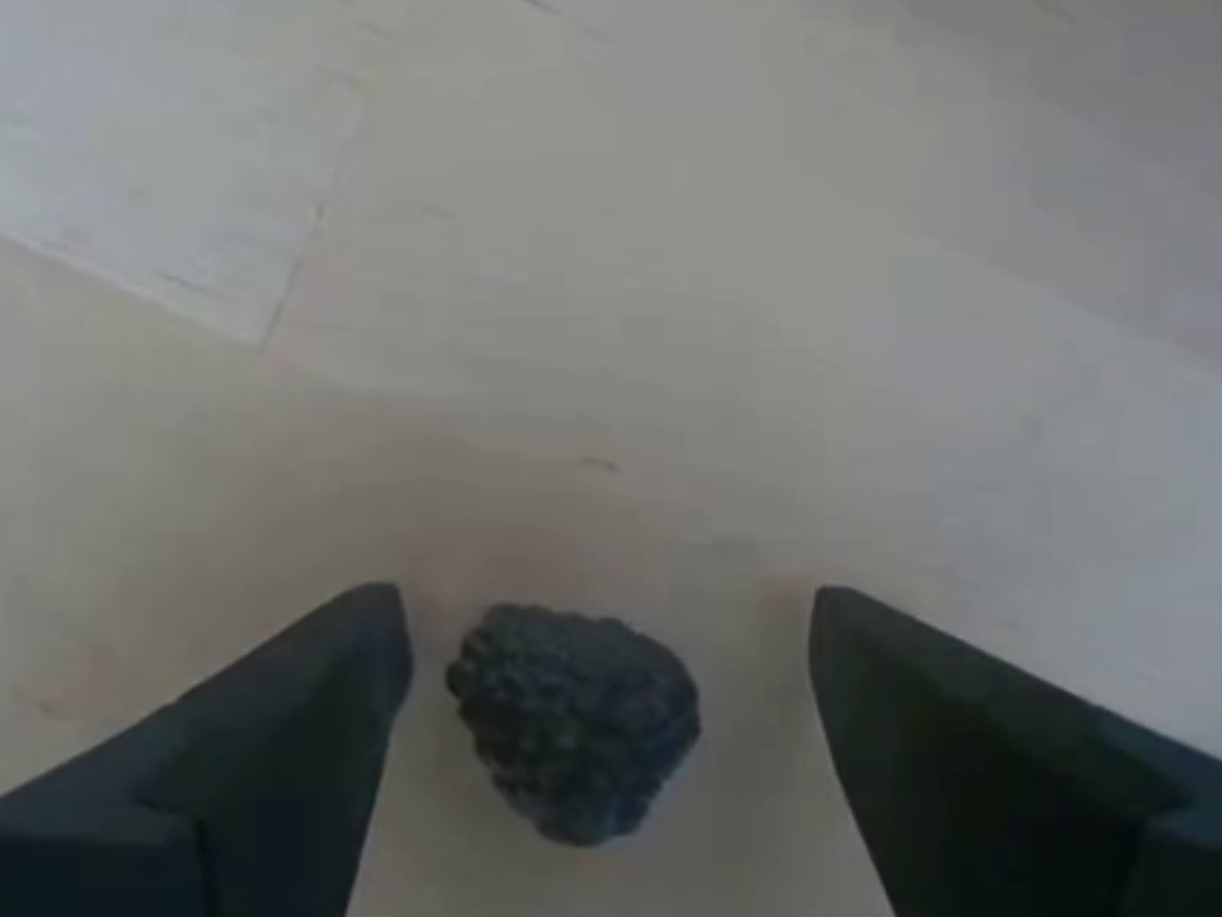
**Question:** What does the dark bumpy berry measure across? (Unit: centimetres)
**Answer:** 3

